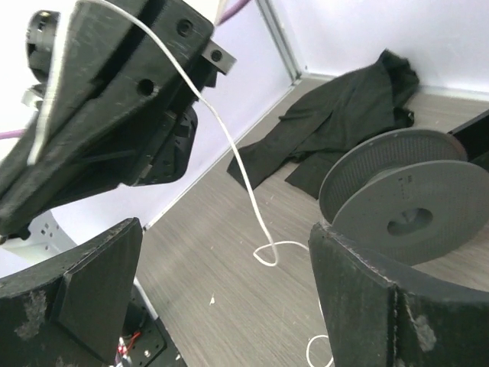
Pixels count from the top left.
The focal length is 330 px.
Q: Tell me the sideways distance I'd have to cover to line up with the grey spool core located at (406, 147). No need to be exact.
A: 22 cm to the right
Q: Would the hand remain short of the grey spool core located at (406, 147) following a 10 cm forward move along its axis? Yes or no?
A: yes
